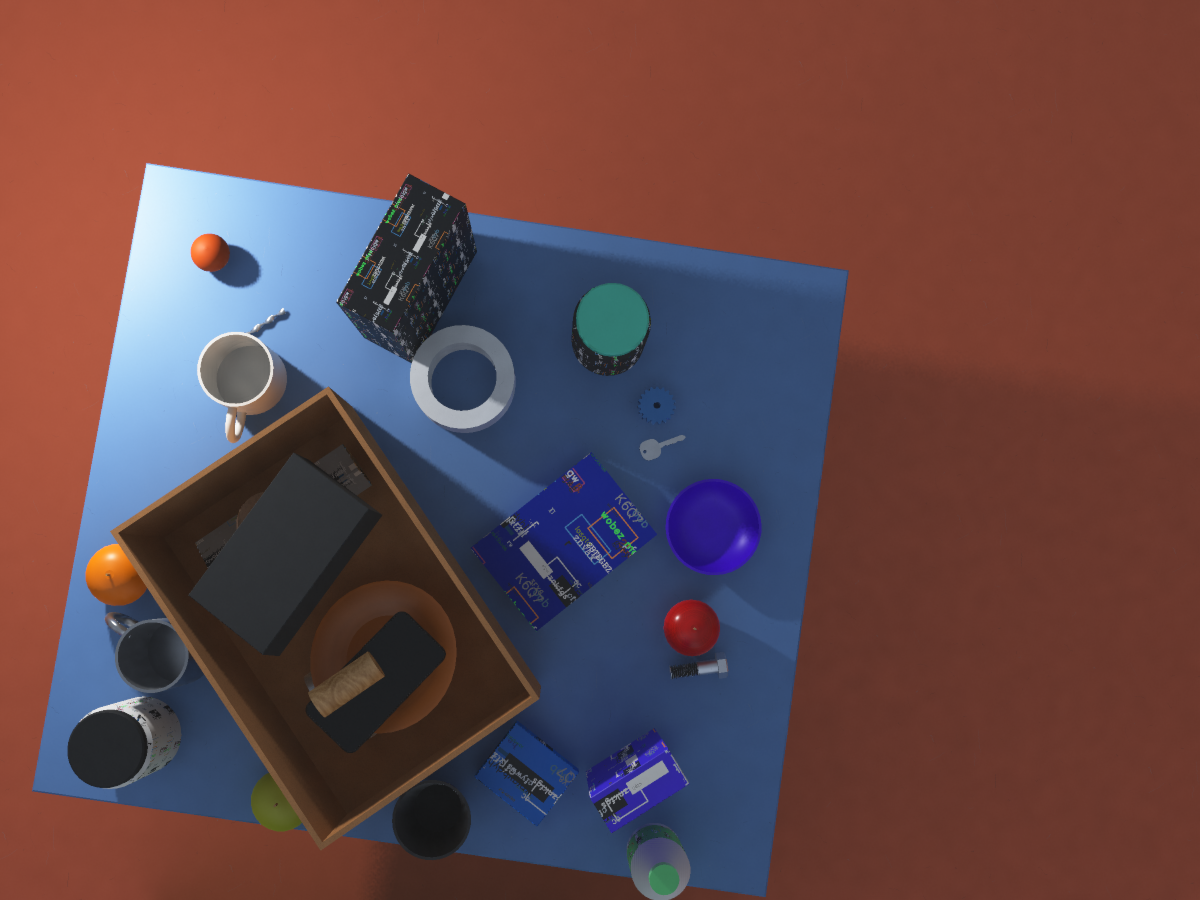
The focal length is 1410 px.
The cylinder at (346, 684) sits 1.4 m from the camera.
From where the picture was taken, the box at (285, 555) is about 1.4 m away.
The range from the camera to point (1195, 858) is 2.2 m.
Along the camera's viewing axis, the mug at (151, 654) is 1.6 m out.
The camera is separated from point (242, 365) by 1.6 m.
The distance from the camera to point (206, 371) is 1.5 m.
